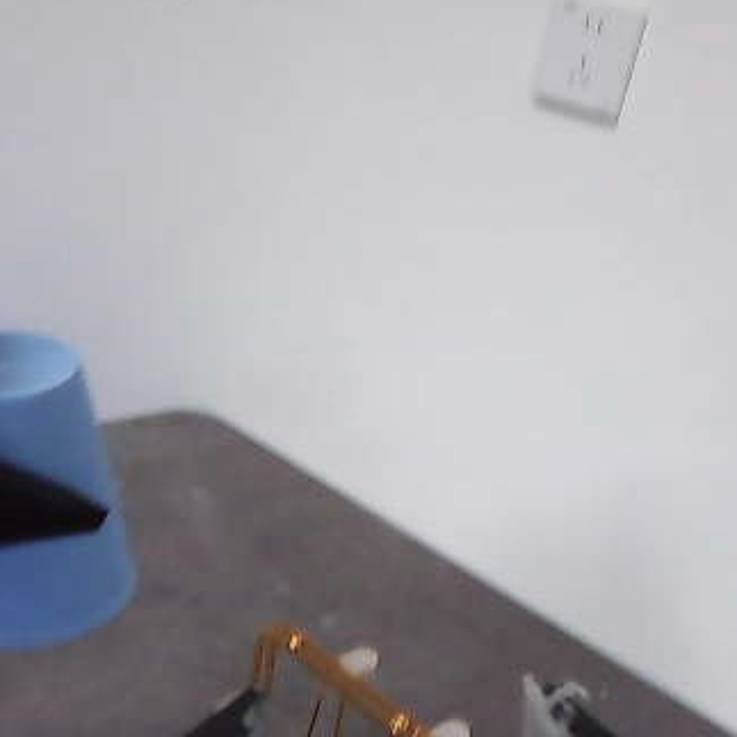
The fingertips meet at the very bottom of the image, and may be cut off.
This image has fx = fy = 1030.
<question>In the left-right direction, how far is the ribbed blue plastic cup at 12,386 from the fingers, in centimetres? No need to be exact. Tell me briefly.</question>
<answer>About 15 centimetres left, I think.</answer>
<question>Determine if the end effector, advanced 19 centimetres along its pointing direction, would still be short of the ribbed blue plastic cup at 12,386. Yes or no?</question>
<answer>Yes.</answer>
